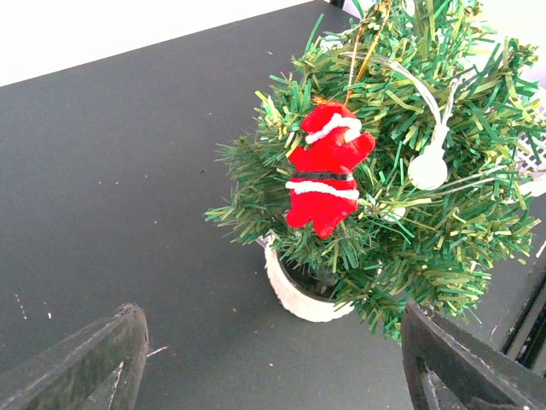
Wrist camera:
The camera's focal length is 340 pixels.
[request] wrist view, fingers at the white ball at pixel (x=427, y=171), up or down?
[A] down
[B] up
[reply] [B]
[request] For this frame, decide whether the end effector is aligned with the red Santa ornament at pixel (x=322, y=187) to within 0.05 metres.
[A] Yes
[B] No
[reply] [A]
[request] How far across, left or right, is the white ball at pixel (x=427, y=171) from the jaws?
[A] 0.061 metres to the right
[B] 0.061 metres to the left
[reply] [A]
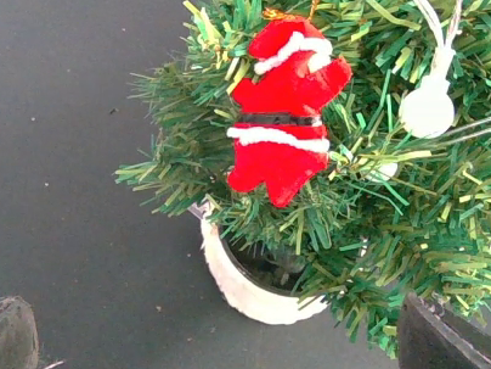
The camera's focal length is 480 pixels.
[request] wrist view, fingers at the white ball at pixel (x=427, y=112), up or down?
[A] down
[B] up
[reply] [B]
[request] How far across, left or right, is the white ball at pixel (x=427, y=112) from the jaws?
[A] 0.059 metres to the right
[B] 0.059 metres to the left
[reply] [A]
